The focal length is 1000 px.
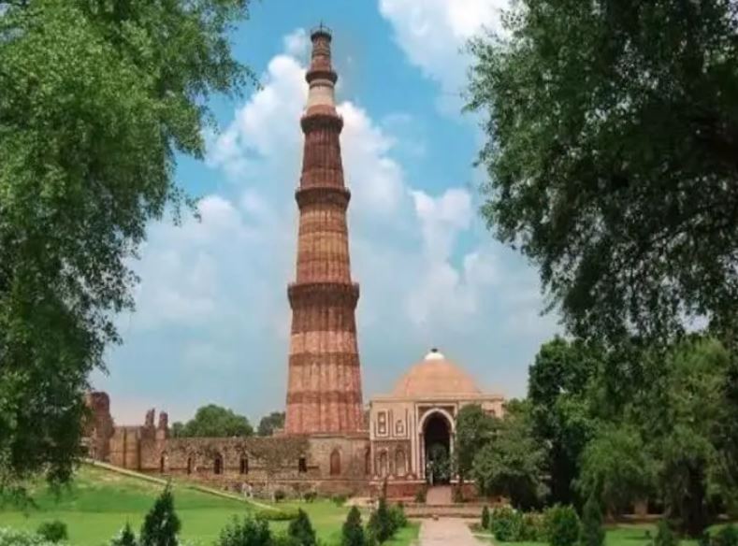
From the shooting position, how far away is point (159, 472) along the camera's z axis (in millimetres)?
48125

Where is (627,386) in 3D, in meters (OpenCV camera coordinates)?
(2.78, 1.22, 10.77)

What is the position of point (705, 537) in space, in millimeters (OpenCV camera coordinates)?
(5783, 4538, 17188)

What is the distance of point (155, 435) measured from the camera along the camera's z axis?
50656 millimetres

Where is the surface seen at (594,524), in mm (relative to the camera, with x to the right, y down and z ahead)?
(3995, 4451, 17734)

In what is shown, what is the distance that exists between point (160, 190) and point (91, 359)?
6.24ft

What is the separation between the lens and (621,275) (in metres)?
9.82

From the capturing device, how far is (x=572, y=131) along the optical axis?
834 centimetres

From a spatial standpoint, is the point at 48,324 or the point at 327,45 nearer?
the point at 48,324

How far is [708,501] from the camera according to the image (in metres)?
25.0

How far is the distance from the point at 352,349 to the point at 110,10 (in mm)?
40711

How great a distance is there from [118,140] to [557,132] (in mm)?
3698

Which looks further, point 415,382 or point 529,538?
point 415,382

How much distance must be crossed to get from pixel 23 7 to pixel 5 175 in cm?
195

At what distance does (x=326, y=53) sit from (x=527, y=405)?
76.1ft

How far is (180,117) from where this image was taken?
9.36 meters

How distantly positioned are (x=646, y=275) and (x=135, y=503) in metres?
29.3

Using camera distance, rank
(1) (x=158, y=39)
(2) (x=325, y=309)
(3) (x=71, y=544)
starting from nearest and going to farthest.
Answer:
1. (1) (x=158, y=39)
2. (3) (x=71, y=544)
3. (2) (x=325, y=309)

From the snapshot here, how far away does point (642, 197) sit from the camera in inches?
362

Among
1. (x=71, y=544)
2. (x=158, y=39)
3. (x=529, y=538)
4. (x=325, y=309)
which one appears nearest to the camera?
(x=158, y=39)

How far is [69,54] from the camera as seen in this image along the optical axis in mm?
8047

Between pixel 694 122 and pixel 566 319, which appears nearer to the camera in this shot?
pixel 694 122

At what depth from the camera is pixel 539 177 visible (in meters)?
9.37
